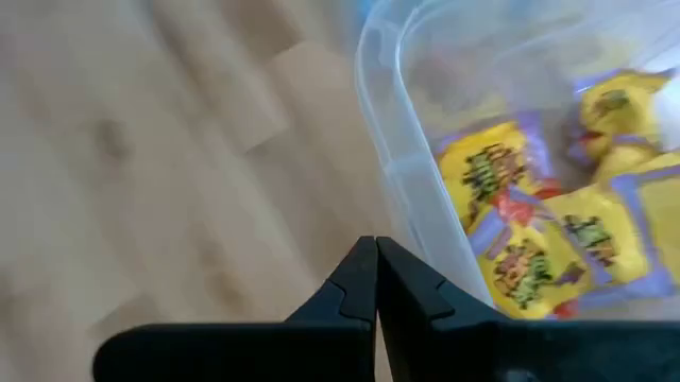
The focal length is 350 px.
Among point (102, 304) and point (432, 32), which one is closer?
point (102, 304)

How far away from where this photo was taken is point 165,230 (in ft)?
0.752

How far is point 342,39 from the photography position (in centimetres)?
25.6

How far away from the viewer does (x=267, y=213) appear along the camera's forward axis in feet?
0.766

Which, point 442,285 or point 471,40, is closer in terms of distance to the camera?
point 442,285

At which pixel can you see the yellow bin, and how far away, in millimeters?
(393, 159), 241 millimeters

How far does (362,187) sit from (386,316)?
0.155m

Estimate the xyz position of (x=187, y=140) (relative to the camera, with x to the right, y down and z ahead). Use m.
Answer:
(-0.112, -0.035, 0.240)

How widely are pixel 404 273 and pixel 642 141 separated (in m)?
0.242

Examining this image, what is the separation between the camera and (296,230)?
0.762ft

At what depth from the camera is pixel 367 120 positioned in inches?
9.70

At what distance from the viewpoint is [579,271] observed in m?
0.219

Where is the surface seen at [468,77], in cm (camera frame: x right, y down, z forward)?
(8.9, -8.3, 25.4)

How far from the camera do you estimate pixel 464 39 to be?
0.259m

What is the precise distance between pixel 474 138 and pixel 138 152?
23.3 cm

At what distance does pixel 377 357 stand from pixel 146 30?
28.3 cm

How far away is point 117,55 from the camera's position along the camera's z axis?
9.80 inches
